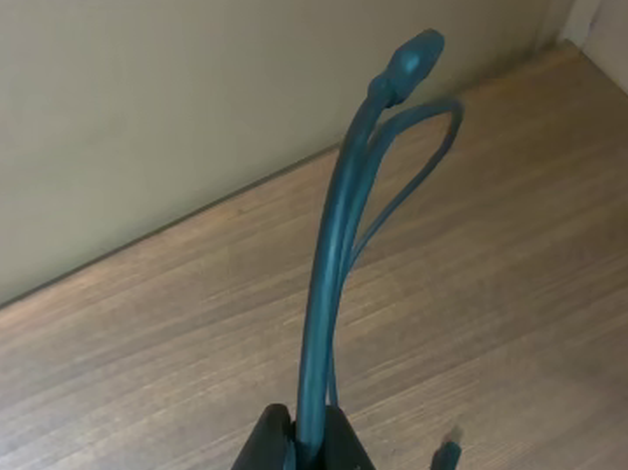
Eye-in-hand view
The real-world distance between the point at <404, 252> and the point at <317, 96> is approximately 17.0 cm.
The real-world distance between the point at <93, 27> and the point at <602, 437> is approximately 48.6 cm.
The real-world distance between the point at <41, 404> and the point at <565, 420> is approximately 45.3 cm.
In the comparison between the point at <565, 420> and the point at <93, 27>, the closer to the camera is the point at <93, 27>.
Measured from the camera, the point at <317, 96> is 53.9 cm away.
